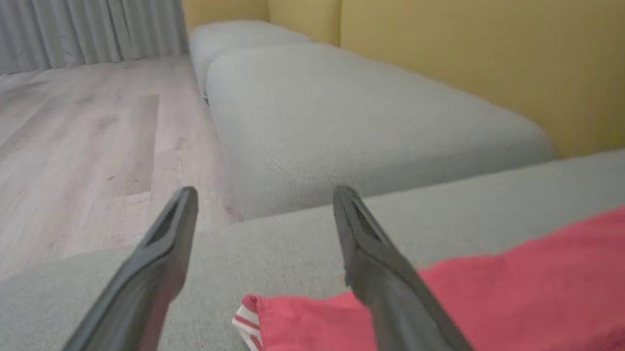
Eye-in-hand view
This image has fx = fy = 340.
Query: Find which of the spot at 28,165 and the garment located at 554,283 lies farther from the camera. Use a full sentence.
Result: Of the pair the spot at 28,165 and the garment located at 554,283, the one farther out is the spot at 28,165.
Query: Depth reading at the spot at 306,189 (cm)? Use a full sentence.
Result: The camera is separated from the spot at 306,189 by 53.6 cm.
Query: How far is the spot at 136,230 from where the picture was taken (cm)? Use a full sentence.
Result: By my estimate, the spot at 136,230 is 90.2 cm from the camera.
Query: How much farther off is the spot at 129,28 than the spot at 477,236 (cm)? Use a full sentence.
Result: The depth of the spot at 129,28 minus the depth of the spot at 477,236 comes out to 259.3 cm.
Query: Work out which of the spot at 497,203 and the spot at 498,64 is closer to the camera. Use a full sentence.
Result: In this photo, of the spot at 497,203 and the spot at 498,64, the one closer to the camera is the spot at 497,203.
Query: how far between the spot at 129,28 and the garment located at 554,283
Give it in cm. Use a full sentence.
Result: A straight line from the spot at 129,28 to the garment located at 554,283 would be 355.9 cm long.
